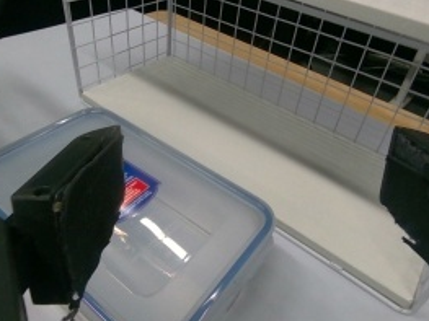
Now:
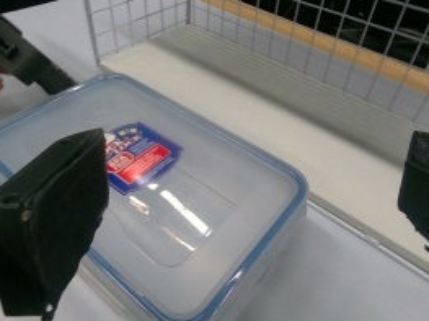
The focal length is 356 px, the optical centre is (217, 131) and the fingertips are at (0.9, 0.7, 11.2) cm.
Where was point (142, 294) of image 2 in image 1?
out of view
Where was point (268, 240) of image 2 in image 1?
[241, 263]
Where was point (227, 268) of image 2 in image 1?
[202, 292]
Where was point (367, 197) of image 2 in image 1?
[333, 226]
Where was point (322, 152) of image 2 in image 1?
[292, 182]
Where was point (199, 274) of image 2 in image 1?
[174, 301]
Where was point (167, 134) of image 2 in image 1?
[145, 168]
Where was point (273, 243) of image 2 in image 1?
[245, 267]
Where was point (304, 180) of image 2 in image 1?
[271, 212]
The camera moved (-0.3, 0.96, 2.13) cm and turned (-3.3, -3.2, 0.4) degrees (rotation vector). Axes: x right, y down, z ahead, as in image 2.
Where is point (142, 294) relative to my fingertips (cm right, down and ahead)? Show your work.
Same point in image 1: out of view, so can't triangulate
Estimated depth ≈ 15.9 cm
Right of the camera = (x - centre x) · depth / focal length = (142 - 217) · 15.9 / 356 = -3.3 cm
Down from the camera = (y - centre y) · depth / focal length = (294 - 131) · 15.9 / 356 = 7.3 cm
From the fingertips = (right, down, depth) - fingertips = (-3.3, 7.3, 15.9) - (0.9, 0.7, 11.2) = (-4.2, 6.6, 4.7) cm
If I closed now, would that point be between the fingertips? no
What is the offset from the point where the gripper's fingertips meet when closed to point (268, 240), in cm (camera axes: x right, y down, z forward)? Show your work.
Same point in image 1: (241, 263)
Lens distortion: small
Without the rotation = (241, 263) rotated by (3.3, 3.2, -0.4) degrees = (261, 241)
Disparity in x = 261 - 268 = -7 px, too small to triangulate
Estimated depth ≈ 18.5 cm
Right of the camera = (x - centre x) · depth / focal length = (268 - 217) · 18.5 / 356 = 2.7 cm
Down from the camera = (y - centre y) · depth / focal length = (240 - 131) · 18.5 / 356 = 5.7 cm
From the fingertips = (right, down, depth) - fingertips = (2.7, 5.7, 18.5) - (0.9, 0.7, 11.2) = (1.8, 5.0, 7.3) cm
If I closed now, would that point be between the fingertips? no
